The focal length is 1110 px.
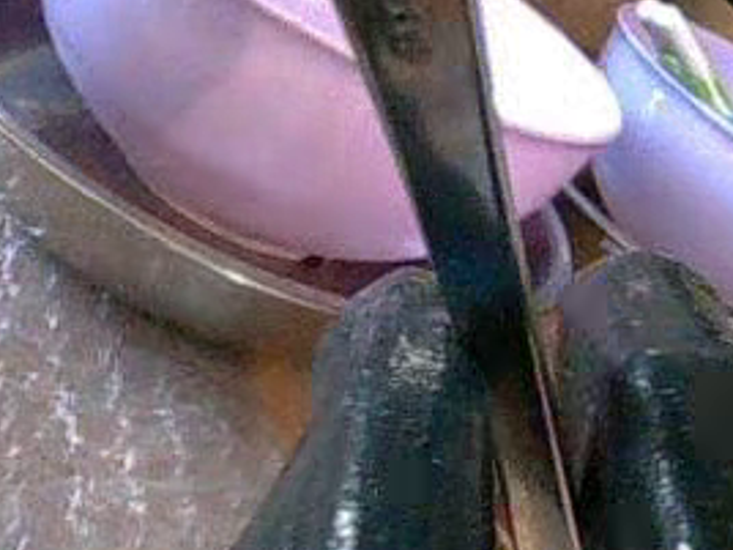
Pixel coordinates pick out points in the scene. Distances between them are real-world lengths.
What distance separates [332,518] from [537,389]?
2.2 cm

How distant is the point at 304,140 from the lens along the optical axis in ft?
0.67

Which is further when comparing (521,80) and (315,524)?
(521,80)

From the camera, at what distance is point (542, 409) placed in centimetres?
8.0

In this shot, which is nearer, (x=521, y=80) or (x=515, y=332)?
(x=515, y=332)

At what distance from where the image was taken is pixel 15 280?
0.703ft

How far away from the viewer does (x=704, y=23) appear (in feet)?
1.67

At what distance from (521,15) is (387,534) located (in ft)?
0.86

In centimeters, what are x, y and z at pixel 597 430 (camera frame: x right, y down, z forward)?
(1.6, 1.1, 7.4)

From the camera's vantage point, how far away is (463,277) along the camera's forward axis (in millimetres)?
71

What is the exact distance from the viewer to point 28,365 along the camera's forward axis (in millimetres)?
198

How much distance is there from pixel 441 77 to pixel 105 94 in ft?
0.55

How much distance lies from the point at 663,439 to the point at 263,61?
145 mm

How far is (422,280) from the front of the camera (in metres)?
0.09

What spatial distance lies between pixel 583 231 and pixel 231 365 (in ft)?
0.46

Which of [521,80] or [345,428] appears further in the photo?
[521,80]

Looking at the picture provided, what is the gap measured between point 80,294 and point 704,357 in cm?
16.6

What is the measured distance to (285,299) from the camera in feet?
0.64

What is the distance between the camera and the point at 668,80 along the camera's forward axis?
31.6cm

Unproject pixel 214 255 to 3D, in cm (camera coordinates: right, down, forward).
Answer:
(-2.6, -0.3, 19.2)

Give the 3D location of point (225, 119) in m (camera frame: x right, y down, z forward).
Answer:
(-0.026, -0.029, 0.205)
